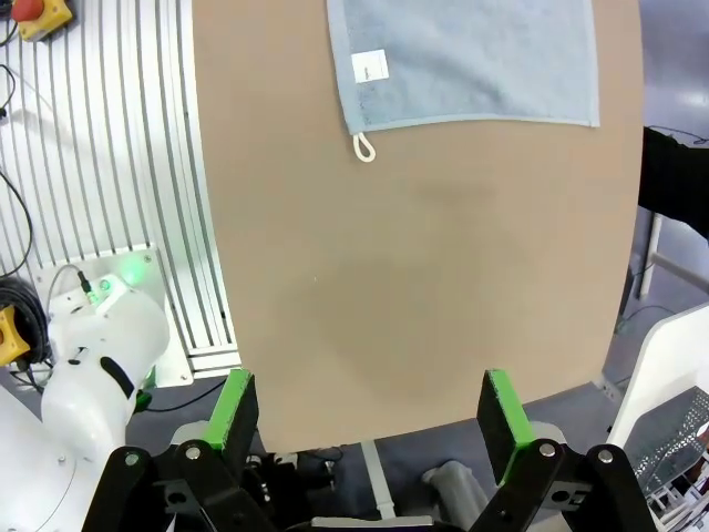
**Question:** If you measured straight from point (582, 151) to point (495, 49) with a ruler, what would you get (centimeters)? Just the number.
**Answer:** 18.2

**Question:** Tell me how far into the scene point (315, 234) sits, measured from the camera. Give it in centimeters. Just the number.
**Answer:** 43.7

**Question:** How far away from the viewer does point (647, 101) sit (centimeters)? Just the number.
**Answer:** 138.5

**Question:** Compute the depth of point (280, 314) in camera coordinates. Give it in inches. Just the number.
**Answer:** 18.3

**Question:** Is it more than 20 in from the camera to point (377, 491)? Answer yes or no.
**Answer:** Yes

